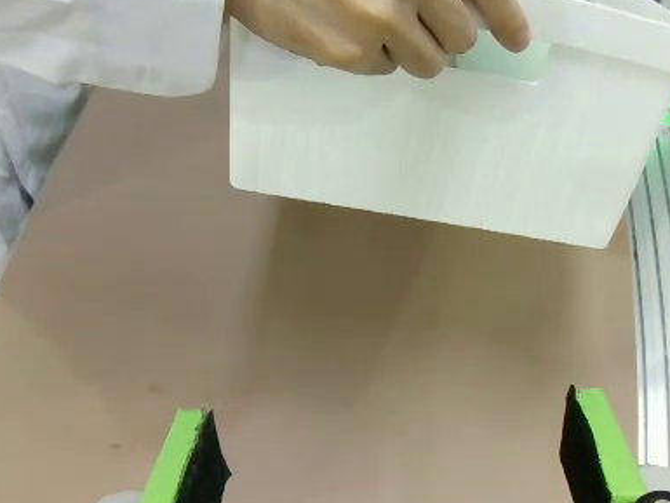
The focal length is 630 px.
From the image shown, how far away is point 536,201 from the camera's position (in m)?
0.37

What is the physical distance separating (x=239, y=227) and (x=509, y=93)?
329 mm

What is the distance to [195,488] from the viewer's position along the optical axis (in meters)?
0.11

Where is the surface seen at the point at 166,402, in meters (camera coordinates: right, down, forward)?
(-0.139, 0.126, 0.499)

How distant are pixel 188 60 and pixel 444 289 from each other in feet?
1.17

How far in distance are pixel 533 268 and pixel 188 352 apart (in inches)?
12.57

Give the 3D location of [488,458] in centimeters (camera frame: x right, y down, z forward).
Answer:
(12.2, 16.6, 47.7)

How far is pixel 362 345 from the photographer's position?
0.53 meters

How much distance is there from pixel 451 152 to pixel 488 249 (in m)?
0.25

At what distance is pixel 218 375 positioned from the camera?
1.685 feet

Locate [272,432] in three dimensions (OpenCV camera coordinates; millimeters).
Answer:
(-50, 145, 489)

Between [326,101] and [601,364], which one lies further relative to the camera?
[601,364]

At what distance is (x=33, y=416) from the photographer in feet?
1.60

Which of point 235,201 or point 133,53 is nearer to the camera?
point 133,53

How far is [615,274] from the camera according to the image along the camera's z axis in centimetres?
56.5

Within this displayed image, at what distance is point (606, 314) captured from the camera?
54.3 centimetres

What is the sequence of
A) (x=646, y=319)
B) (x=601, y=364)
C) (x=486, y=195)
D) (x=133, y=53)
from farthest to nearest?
(x=646, y=319) → (x=601, y=364) → (x=486, y=195) → (x=133, y=53)

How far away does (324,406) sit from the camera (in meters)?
0.50

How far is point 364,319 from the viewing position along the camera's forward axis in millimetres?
542

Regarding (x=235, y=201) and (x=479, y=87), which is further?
(x=235, y=201)

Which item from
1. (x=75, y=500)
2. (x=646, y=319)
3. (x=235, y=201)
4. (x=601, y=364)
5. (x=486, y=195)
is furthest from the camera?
(x=646, y=319)

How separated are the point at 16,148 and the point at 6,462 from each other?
0.35m

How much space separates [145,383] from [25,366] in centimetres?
11.7
